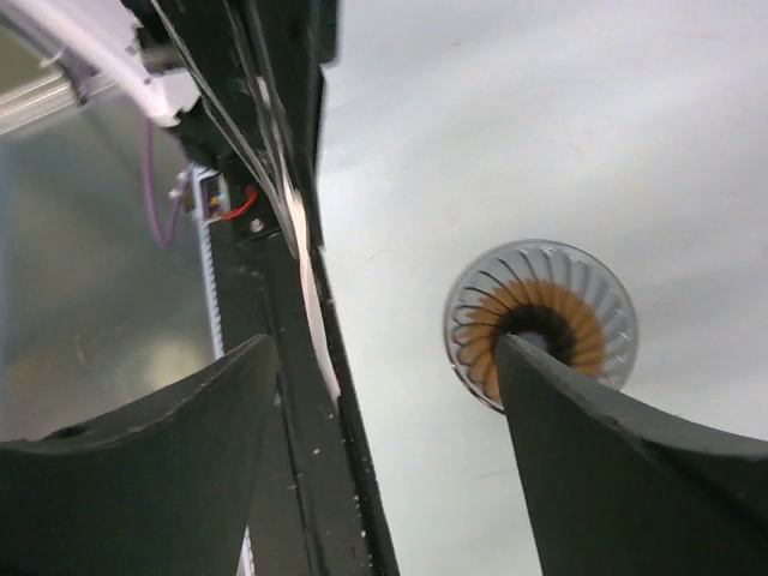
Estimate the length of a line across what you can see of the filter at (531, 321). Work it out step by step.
Real size ≈ 10.9 cm
Edge pixels: (444, 338), (630, 302)
Size in pixels = sqrt((630 - 444)^2 + (338 - 302)^2) = 189 px
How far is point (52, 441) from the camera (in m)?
0.07
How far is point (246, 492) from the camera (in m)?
0.12
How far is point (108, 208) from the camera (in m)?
0.65
